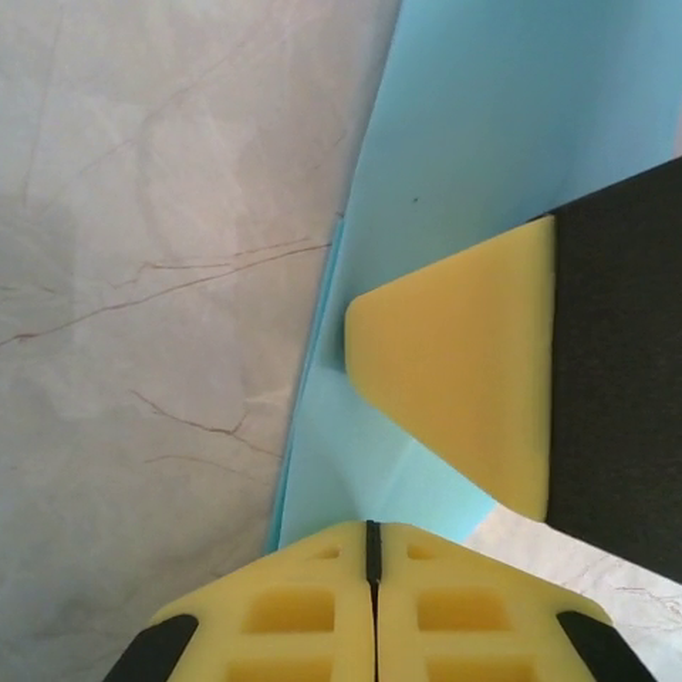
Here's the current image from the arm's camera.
end effector aim correction toward the paper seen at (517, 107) (cm; use signs: + is right and up): [3, 7]
gripper advance to level with the paper (cm): 6
